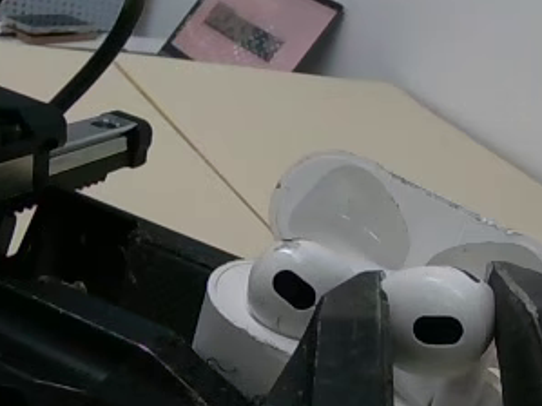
Prompt: the depth at the point at (416, 281)?
Response: about 9.7 cm

Prompt: What depth would a depth sensor at the camera report for the point at (475, 102)?
Response: about 80.6 cm

Prompt: So how far away from us is the point at (167, 256) in this picture?
Response: about 13.7 cm

Prompt: How far does the camera sit from the point at (454, 142)?
Response: about 78.0 cm

Prompt: From where the camera stands, is the point at (118, 370) or the point at (165, 261) closer?
Response: the point at (118, 370)

Prompt: Is distance camera to the point at (309, 231) smaller than 6 cm? (yes/no)
Response: no

Prompt: distance from the point at (475, 102) to the point at (118, 370)?
Response: about 76.5 cm

Prompt: I need the actual distance from the point at (416, 281) to the point at (167, 256), not the on-screen one.
Response: about 5.6 cm

